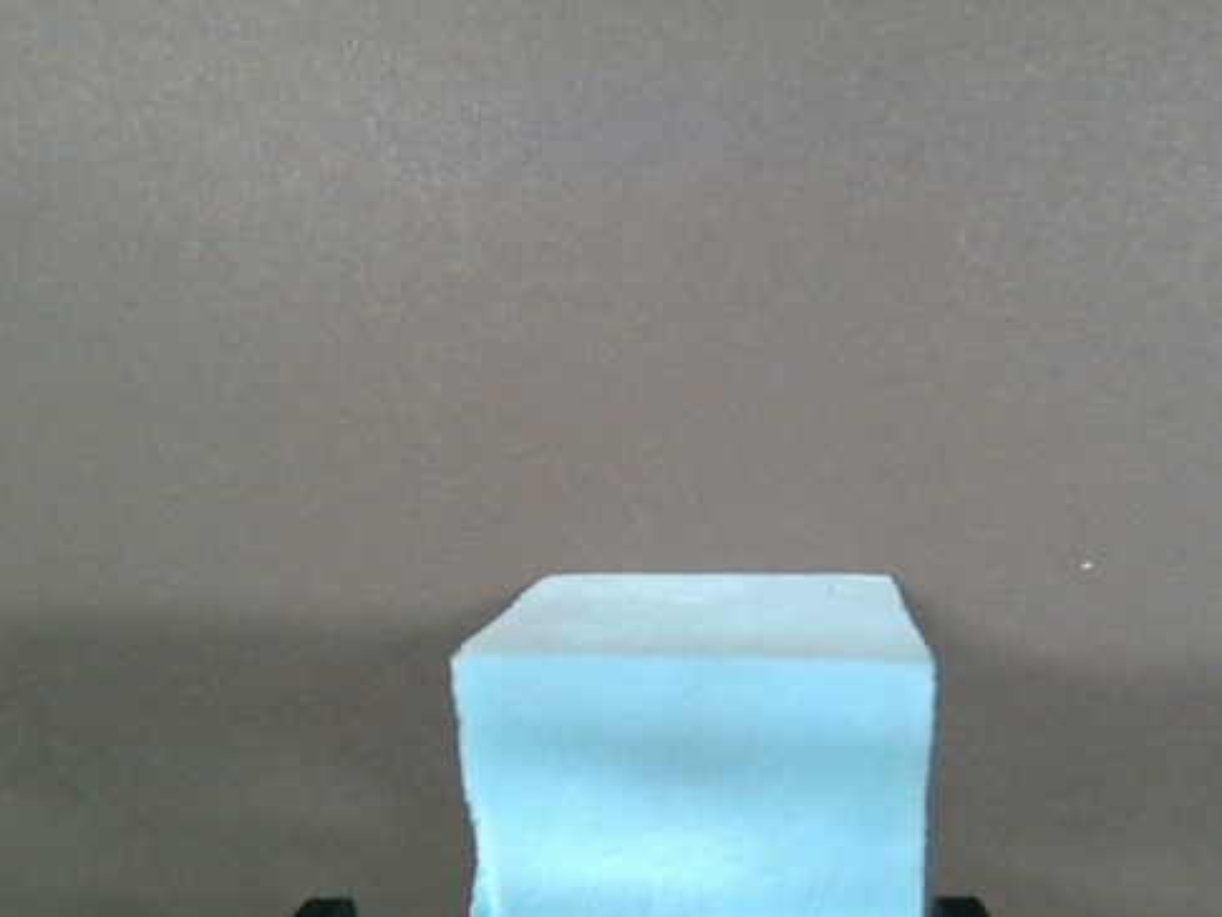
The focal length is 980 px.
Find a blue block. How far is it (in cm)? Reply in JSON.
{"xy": [696, 749], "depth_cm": 12.3}
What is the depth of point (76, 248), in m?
0.172
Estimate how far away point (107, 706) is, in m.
0.187
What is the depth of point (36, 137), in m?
0.169
